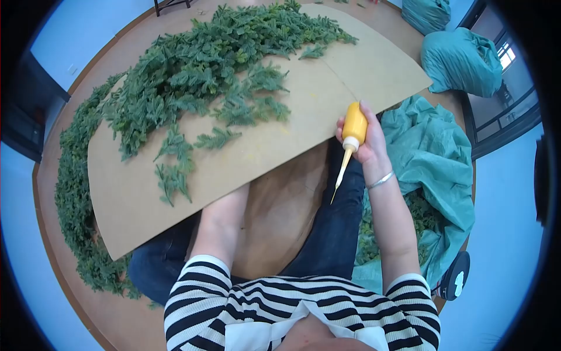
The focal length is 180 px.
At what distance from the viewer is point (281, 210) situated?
58.7cm

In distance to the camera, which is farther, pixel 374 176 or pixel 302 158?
pixel 302 158

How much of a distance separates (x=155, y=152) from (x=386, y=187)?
0.49 m

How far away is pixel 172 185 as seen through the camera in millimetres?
312

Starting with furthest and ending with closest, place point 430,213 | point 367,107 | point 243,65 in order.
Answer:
1. point 430,213
2. point 243,65
3. point 367,107

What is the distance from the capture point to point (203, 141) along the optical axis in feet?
1.04

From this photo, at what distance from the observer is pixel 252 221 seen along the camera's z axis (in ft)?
1.90

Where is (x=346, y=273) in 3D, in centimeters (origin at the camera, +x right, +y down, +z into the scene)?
(20.2, 25.8, 42.1)

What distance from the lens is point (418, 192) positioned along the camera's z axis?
54.5 centimetres

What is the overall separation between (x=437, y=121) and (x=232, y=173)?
0.79 m

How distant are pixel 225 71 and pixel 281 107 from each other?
0.487 feet

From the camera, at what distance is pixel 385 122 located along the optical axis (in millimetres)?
592

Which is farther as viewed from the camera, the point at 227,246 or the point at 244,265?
the point at 244,265

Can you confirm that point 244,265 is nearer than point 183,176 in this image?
No

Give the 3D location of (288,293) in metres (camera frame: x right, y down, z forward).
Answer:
(0.025, 0.184, 0.248)

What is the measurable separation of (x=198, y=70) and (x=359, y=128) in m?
0.33

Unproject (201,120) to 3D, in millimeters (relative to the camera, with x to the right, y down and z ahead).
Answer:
(-157, -129, 355)

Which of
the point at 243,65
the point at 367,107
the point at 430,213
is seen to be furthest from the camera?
the point at 430,213

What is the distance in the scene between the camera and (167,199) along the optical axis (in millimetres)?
314

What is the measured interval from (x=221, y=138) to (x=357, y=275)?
58.3cm

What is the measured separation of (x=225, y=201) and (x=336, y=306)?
0.27 m

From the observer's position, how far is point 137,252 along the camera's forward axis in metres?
0.31

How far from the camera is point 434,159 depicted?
417 mm
